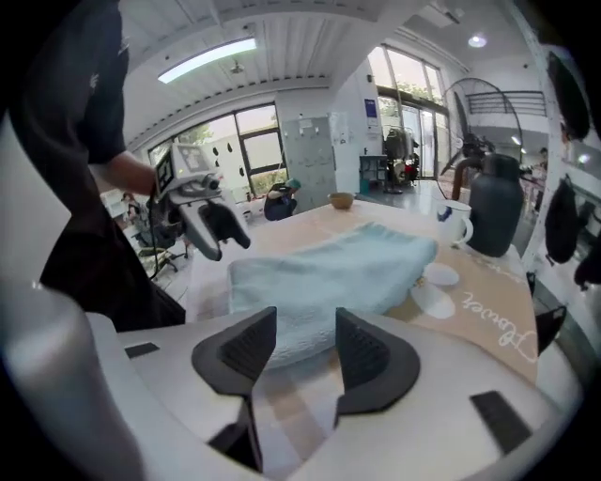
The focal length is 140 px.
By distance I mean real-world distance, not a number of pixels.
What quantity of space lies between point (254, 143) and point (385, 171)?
127.21 inches

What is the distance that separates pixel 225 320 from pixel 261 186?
3614 millimetres

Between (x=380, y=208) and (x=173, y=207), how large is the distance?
0.616m

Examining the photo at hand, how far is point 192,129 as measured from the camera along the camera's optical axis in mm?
2372

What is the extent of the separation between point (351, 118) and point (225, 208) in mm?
3721

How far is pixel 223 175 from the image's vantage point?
2.596 metres

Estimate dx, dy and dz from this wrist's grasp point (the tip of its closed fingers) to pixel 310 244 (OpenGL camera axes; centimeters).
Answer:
(2.4, 3.8, -23.5)

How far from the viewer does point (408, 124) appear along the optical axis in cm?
288.0

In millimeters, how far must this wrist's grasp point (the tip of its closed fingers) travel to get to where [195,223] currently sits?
171

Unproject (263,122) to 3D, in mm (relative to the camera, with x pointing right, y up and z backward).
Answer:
(-915, 2663, -2647)

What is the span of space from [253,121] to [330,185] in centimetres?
233.6

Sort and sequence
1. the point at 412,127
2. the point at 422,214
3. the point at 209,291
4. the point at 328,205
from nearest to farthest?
the point at 209,291 → the point at 422,214 → the point at 328,205 → the point at 412,127

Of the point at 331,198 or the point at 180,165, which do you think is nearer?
the point at 180,165

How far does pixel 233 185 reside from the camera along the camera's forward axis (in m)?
3.140

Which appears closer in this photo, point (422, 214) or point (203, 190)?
point (203, 190)

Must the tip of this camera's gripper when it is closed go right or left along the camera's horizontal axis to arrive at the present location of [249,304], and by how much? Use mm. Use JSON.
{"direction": "left", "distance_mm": 68}

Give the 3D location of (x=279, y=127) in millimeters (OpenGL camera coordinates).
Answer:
(-549, 2550, -2727)

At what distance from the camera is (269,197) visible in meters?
2.179

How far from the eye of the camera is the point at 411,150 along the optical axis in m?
2.729

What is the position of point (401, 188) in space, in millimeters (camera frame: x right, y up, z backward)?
(2357, 1212, -2905)

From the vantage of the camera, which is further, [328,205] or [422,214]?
[328,205]

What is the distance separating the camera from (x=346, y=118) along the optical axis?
233.0 cm

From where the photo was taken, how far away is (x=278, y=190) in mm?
2121

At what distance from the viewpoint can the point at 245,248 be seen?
0.237 metres

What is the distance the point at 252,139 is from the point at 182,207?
3.597 metres

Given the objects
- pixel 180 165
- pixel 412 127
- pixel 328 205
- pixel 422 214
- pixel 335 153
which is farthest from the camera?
pixel 412 127

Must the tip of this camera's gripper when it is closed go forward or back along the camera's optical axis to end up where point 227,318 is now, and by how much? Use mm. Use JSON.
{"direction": "back", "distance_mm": 36}
